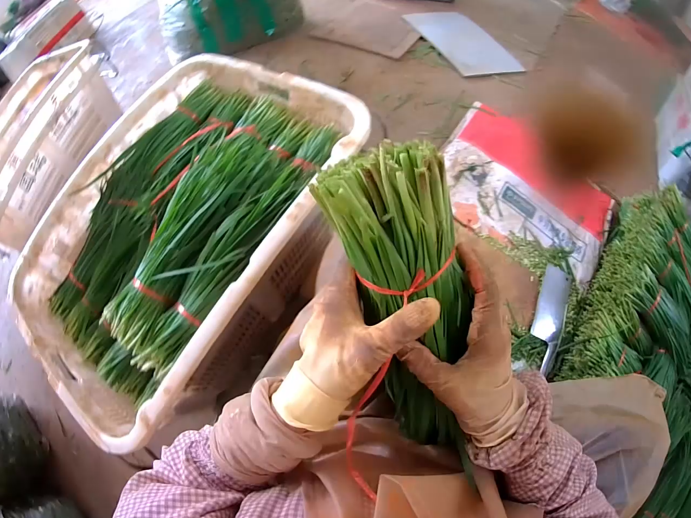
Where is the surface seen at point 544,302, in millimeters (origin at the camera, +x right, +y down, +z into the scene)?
(508, 102, 736)

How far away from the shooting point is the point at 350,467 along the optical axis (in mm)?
237

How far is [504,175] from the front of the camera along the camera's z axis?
874mm

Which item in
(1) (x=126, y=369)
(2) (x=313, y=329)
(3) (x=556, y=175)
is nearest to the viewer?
(2) (x=313, y=329)

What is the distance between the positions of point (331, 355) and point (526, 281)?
73.1cm

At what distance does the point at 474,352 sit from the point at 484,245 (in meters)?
0.64

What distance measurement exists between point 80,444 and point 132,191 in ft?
2.52

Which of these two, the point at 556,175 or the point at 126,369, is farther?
the point at 556,175

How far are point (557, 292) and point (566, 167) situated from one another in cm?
45.3

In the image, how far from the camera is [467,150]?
2.951 ft

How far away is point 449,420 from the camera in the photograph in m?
0.28

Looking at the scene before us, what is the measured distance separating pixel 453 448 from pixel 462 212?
2.184 feet

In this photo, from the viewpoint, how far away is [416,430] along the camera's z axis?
28.6 centimetres

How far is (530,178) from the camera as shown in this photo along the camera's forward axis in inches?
34.79

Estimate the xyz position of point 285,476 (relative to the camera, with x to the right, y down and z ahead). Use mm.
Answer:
(-54, 203, 259)

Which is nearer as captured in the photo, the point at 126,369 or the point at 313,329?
the point at 313,329

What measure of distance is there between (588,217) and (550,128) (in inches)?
14.57

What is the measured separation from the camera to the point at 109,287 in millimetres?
522

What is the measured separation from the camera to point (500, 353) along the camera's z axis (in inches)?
8.95

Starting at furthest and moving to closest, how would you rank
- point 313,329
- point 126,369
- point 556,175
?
point 556,175, point 126,369, point 313,329

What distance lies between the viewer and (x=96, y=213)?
572 millimetres

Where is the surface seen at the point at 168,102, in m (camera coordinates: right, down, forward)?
(-0.385, -0.358, 0.607)
